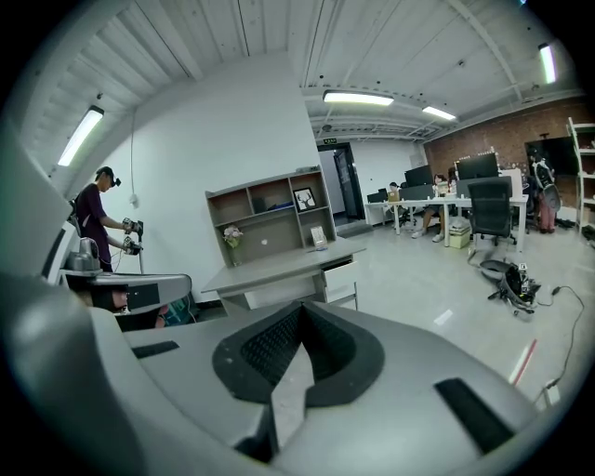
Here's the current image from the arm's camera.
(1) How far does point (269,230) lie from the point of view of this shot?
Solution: Looks like 1131 mm.
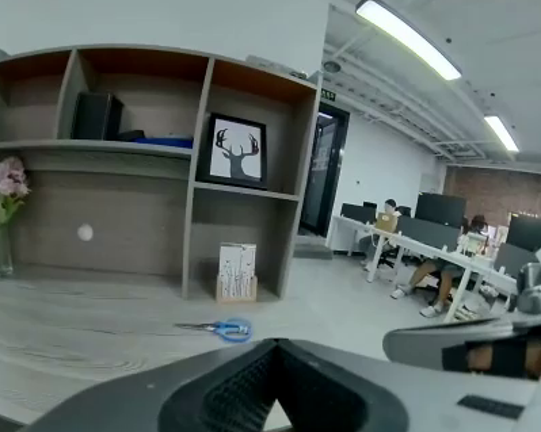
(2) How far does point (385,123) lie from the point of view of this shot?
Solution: Looks like 3571 mm.
